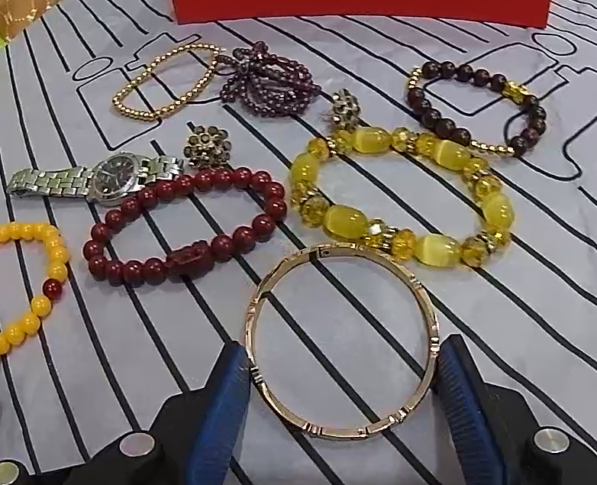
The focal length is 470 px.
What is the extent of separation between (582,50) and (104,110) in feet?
0.848

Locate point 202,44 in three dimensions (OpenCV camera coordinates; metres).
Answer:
(-0.053, -0.105, 0.236)

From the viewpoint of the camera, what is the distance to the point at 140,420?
0.124 m

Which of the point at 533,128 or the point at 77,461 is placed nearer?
the point at 77,461

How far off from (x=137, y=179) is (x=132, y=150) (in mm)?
28

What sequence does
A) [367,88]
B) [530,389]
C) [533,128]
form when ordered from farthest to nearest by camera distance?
1. [367,88]
2. [533,128]
3. [530,389]

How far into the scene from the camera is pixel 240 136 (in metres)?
0.196

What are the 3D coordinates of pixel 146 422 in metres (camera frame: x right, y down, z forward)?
(-0.044, 0.051, 0.124)

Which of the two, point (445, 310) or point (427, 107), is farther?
point (427, 107)

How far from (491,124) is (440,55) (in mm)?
57

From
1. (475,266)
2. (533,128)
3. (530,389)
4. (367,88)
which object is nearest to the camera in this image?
(530,389)

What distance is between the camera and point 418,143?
6.81 inches

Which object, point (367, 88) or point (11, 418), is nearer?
point (11, 418)

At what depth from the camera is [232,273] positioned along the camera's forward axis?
153mm

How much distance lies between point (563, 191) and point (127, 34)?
0.908 ft

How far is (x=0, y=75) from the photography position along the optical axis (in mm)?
282

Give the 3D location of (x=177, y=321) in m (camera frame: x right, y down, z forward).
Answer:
(-0.038, 0.025, 0.144)

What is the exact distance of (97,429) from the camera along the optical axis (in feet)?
0.404

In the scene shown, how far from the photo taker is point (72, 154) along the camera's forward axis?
0.206 m

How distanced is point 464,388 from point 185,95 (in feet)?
0.601

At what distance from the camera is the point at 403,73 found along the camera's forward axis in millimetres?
208

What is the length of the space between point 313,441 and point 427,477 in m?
0.031

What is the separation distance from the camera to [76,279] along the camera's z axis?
0.160 metres
